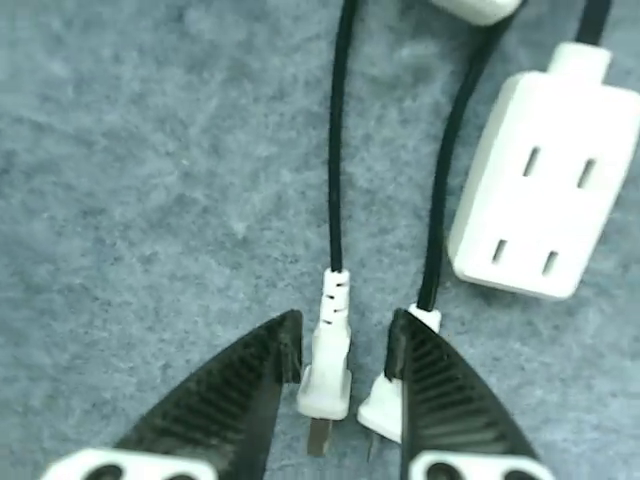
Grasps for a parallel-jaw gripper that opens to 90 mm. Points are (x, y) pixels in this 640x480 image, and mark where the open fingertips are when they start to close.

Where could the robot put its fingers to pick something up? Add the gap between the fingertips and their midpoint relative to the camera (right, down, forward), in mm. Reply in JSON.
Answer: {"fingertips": [[276, 313], [389, 313]], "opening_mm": 33, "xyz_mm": [0, 21, 130]}

